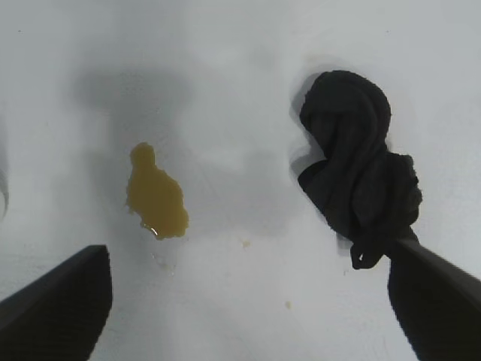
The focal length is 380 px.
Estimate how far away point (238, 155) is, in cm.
28.2
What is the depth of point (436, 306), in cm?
9.5
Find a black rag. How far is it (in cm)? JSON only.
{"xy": [364, 191], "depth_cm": 23.0}
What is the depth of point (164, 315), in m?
0.29
